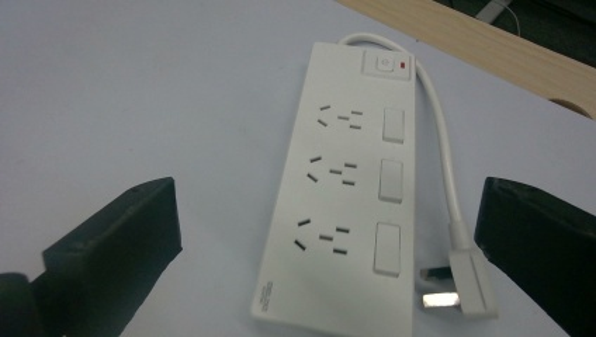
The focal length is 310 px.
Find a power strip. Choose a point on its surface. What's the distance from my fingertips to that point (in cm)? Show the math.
Where the fingertips would meet: at (321, 185), depth ≈ 11.2 cm
Power strip: at (336, 284), depth ≈ 16.6 cm
Ahead = object depth - fingertip depth = 16.6 - 11.2 = 5.4 cm
Right of the fingertips ≈ 1.2 cm
Down from the fingertips ≈ 5.7 cm
Distance = √(ahead² + right² + down²) = √(5.4² + 1.2² + 5.7²) = 7.9 cm
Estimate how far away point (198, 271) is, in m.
0.19
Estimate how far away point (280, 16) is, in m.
0.31
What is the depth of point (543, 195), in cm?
7.4
